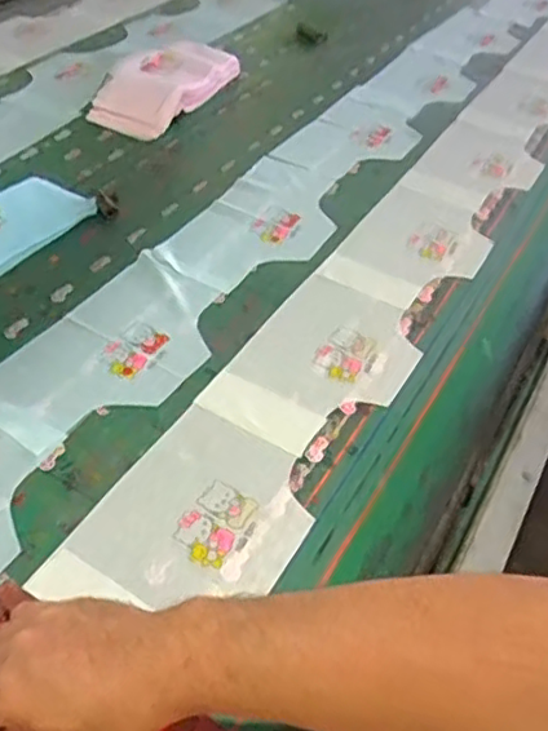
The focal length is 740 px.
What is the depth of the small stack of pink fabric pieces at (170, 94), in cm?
125.4
